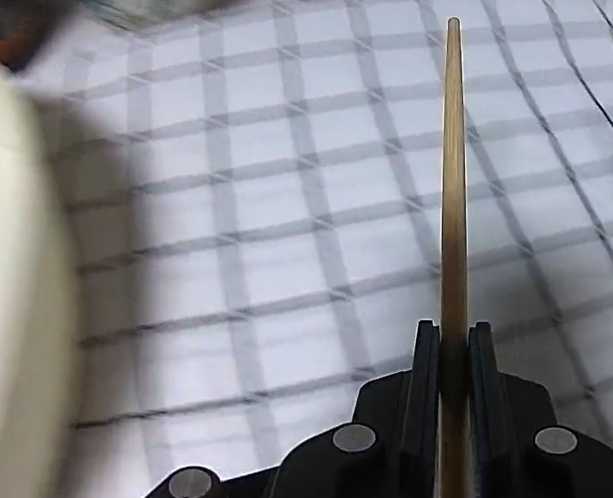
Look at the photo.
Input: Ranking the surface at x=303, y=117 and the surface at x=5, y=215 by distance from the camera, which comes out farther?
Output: surface at x=303, y=117
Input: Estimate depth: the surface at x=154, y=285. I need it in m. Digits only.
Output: 0.249
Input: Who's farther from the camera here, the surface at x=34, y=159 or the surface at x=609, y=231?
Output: surface at x=609, y=231
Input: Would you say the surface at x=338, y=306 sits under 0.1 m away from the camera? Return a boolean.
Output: false
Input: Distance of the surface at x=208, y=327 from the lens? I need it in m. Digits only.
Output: 0.238
